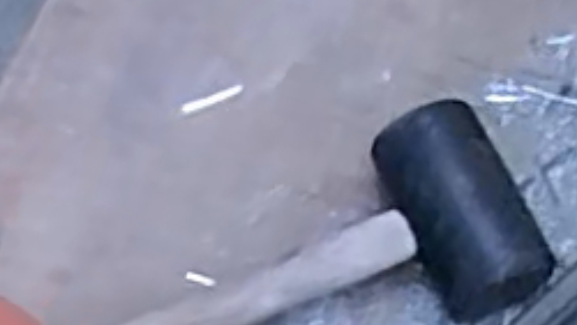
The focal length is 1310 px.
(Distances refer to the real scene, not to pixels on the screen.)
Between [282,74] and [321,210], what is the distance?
0.257ft

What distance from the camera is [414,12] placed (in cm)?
72.1

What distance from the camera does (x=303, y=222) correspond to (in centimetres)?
67.5

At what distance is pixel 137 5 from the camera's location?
2.346 feet

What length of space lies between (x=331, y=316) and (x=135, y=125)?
142 mm

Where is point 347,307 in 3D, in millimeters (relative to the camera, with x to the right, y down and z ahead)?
(29, 72, 659)

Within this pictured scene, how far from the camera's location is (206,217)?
67.2 centimetres

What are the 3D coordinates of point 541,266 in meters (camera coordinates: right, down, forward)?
(0.118, 0.049, 0.613)

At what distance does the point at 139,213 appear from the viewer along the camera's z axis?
67.3cm

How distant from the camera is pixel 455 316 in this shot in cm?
65.4

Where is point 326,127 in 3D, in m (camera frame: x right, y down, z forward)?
(0.020, -0.018, 0.686)

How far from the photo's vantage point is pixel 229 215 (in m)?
0.67

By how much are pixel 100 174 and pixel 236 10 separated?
0.384ft

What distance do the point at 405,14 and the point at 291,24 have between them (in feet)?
0.21

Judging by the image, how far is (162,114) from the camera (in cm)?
69.0

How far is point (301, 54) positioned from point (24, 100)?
5.76 inches

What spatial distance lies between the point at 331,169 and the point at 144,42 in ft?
0.40

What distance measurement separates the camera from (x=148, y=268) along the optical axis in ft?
2.18
